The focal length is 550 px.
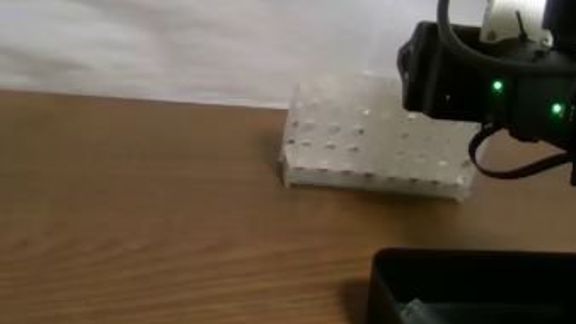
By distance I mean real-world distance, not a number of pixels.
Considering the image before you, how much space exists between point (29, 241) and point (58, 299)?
2.56 inches

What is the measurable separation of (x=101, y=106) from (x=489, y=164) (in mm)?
432

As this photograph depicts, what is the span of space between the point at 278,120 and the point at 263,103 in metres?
0.035

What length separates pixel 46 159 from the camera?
47.6 centimetres

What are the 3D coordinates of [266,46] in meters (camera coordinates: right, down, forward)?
(-0.025, -0.129, 0.626)

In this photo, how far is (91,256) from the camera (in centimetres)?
37.7

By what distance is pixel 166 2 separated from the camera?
578mm

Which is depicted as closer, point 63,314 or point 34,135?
point 63,314

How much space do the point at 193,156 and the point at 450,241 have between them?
0.806ft

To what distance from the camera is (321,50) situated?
2.109ft

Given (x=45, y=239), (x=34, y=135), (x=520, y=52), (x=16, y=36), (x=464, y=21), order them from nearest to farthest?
(x=520, y=52) < (x=45, y=239) < (x=34, y=135) < (x=16, y=36) < (x=464, y=21)

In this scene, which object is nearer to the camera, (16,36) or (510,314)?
(510,314)

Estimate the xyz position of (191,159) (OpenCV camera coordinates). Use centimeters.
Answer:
(-9.3, -0.2, 52.5)

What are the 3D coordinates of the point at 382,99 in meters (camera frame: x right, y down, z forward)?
(0.080, -0.054, 0.489)

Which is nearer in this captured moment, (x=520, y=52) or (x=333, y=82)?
(x=520, y=52)

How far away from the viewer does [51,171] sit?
1.513 ft

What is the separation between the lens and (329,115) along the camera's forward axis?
0.483m

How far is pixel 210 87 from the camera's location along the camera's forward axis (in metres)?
0.635

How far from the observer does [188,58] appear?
2.011 feet

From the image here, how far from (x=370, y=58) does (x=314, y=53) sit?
6.9 centimetres

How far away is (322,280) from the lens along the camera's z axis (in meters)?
0.406

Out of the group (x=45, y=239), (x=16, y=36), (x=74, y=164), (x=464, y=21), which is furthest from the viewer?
(x=464, y=21)

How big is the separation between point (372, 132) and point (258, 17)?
0.203m
